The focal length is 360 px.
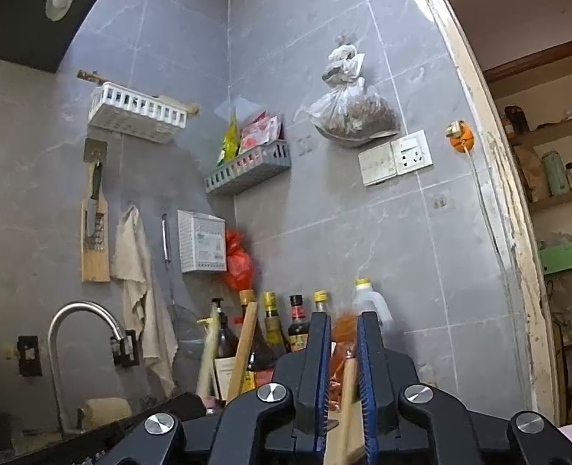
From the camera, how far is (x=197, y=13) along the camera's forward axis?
1190mm

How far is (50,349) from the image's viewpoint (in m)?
0.512

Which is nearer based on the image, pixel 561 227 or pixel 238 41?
pixel 238 41

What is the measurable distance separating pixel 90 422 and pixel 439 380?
0.718 meters

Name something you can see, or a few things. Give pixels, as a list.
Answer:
- thin wooden chopstick [342, 462]

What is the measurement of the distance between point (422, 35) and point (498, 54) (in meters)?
1.401

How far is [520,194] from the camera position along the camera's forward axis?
2.024 ft

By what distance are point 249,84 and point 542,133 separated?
5.184 feet

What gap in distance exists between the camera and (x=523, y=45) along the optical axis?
156.9cm

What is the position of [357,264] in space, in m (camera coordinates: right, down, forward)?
(0.165, 0.073, 0.826)

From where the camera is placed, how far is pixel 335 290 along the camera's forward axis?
33.91 inches

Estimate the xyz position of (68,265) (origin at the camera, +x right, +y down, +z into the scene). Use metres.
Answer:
(-0.487, 0.074, 0.700)

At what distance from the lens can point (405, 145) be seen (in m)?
0.765

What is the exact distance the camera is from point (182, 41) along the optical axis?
111.2 centimetres

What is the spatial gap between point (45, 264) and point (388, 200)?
0.778 m

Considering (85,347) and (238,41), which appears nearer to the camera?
(85,347)

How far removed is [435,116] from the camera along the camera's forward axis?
73.0 cm

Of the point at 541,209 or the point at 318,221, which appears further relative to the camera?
the point at 541,209
